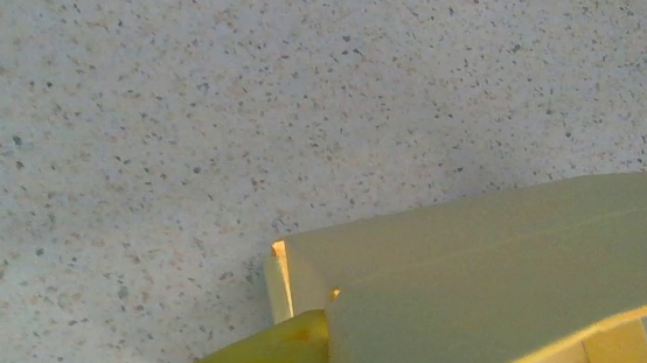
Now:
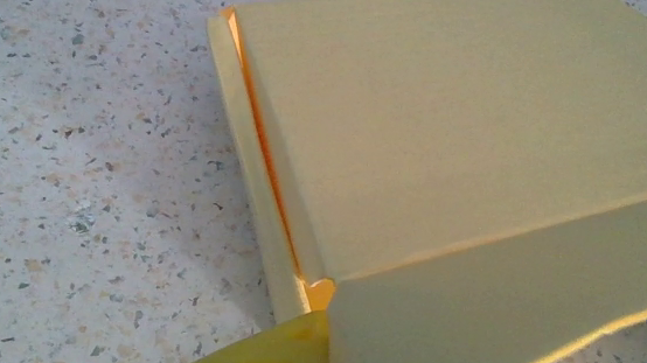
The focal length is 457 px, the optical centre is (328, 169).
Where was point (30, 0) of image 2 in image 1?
[74, 261]
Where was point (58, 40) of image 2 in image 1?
[107, 297]
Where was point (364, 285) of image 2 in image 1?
moved
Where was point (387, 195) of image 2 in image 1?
out of view
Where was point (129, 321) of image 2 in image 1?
out of view
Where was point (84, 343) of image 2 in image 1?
out of view
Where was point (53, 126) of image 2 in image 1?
out of view
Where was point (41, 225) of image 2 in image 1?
out of view
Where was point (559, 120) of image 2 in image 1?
out of view
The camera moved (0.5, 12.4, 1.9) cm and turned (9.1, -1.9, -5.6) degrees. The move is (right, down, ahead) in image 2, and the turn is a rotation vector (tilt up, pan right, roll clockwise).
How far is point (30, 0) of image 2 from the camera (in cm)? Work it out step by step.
In image 1: (74, 261)
Lens distortion: small
Without the rotation = (74, 261) rotated by (-9.1, 1.9, 5.6) degrees = (72, 311)
Shift in y = 311 − 0 = 311 px
Pixels from centre = 311 − 169 = 142 px
Depth = (focal length × move down − pixels from centre × move ahead) ÷ shift = (457 × 12.4 − 142 × 1.9) ÷ 311 = (5666.8 − 269.8) ÷ 311 = 5397 ÷ 311 = 17.4 cm
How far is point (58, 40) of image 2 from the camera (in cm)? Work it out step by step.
In image 1: (107, 297)
Lens distortion: small
Without the rotation = (107, 297) rotated by (-9.1, 1.9, 5.6) degrees = (98, 354)
Shift in y = 354 − 40 = 314 px
Pixels from centre = 354 − 169 = 185 px
Depth = (focal length × move down − pixels from centre × move ahead) ÷ shift = (457 × 12.4 − 185 × 1.9) ÷ 314 = (5666.8 − 351.5) ÷ 314 = 5315.3 ÷ 314 = 16.9 cm
